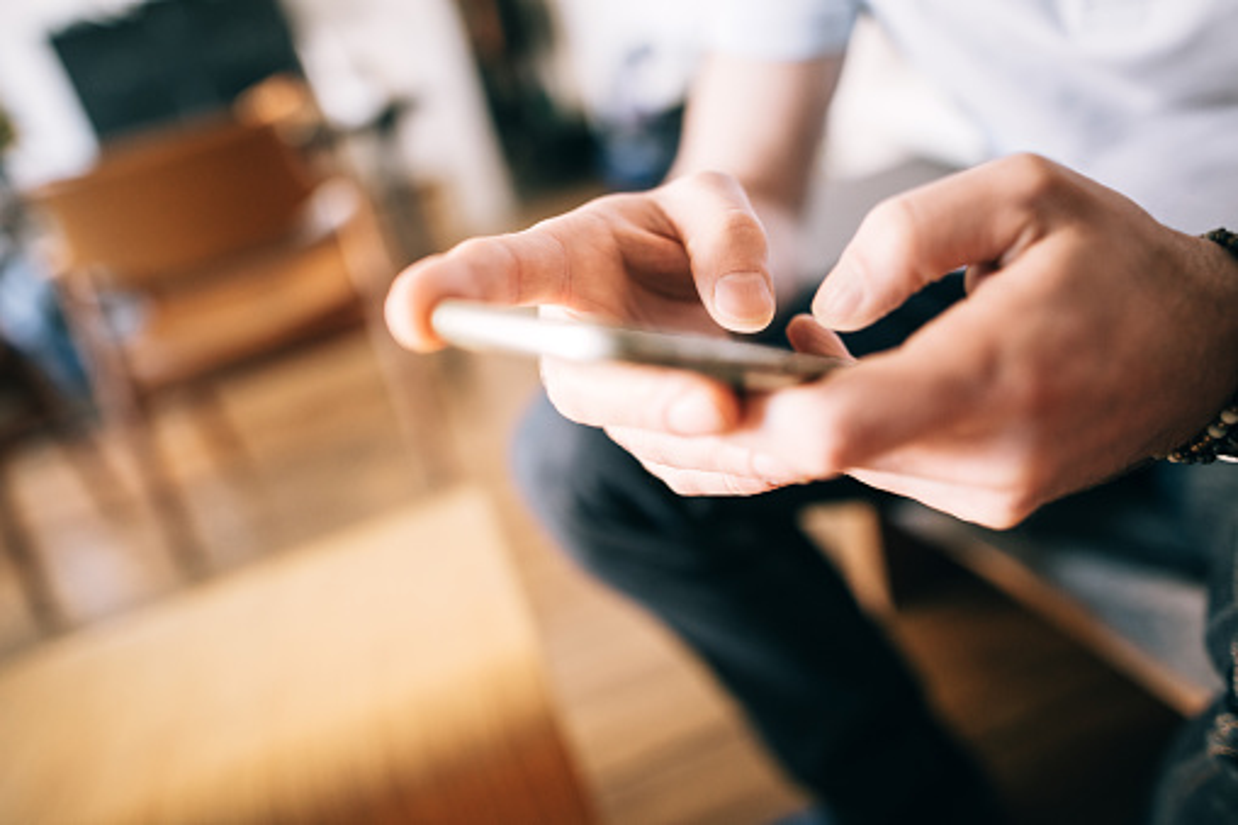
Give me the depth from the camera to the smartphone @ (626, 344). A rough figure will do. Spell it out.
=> Three hundred eleven millimetres
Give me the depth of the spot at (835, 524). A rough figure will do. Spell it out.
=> One thousand one hundred sixty-one millimetres
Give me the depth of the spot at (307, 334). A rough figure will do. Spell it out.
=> One thousand three hundred seventy-seven millimetres
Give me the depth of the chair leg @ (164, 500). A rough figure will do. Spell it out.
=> One thousand five hundred forty millimetres
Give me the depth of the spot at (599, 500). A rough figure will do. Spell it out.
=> Six hundred thirty-two millimetres
